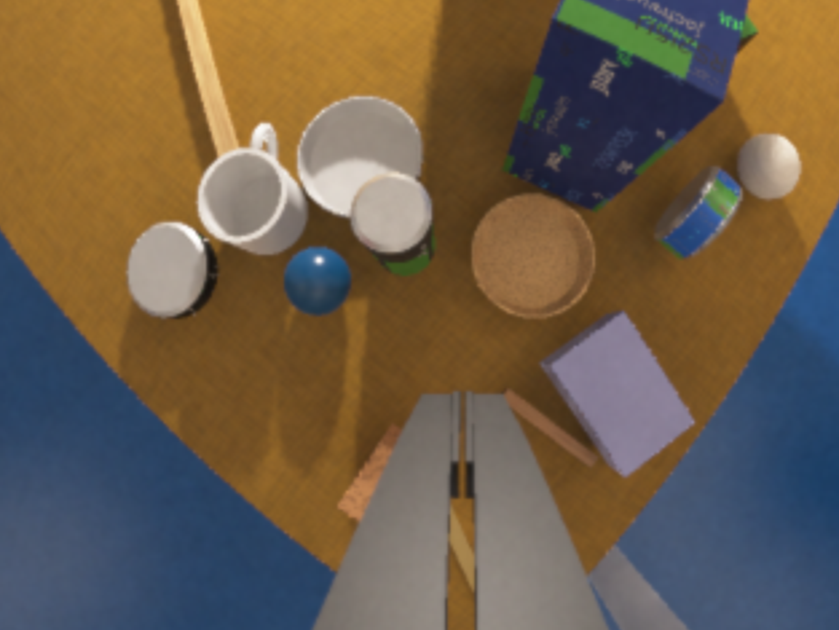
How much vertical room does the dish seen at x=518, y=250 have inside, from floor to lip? 1.8 centimetres
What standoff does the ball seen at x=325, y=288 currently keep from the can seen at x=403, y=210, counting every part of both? 2.4 centimetres
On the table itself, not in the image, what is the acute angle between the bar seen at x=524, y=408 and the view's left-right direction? 38 degrees
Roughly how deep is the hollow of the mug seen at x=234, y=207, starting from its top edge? 6.8 centimetres
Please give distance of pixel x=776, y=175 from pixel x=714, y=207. 9.8 centimetres
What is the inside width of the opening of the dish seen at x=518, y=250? 10.0 centimetres
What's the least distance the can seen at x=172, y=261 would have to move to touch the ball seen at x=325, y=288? 7.3 centimetres
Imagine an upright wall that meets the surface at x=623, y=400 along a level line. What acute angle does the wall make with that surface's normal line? 0 degrees
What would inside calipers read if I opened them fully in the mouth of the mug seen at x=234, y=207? 6.9 centimetres
